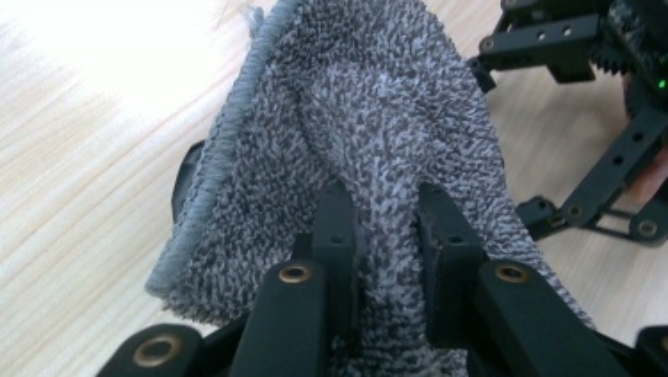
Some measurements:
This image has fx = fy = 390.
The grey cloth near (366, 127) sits 9.8 cm from the camera.
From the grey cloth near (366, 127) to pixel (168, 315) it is 13.2 cm.
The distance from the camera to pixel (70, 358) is 16.5 cm.
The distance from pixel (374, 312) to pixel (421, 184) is 3.5 cm.
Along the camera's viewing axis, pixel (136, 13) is 25.6 cm out.
